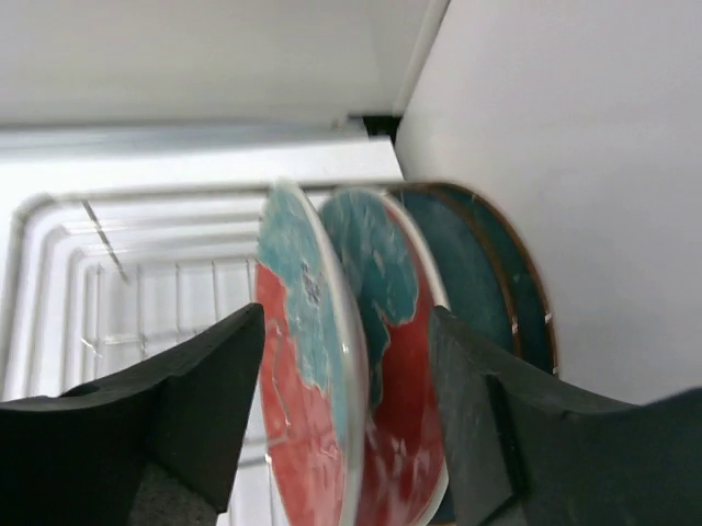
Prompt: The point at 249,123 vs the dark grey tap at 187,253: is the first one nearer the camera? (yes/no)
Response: No dark grey tap in view, so I can't say.

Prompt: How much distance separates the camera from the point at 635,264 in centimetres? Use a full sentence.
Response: Measured from the camera, the point at 635,264 is 25.0 cm away.

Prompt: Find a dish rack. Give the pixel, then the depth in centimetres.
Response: 110,285, 37.5 cm

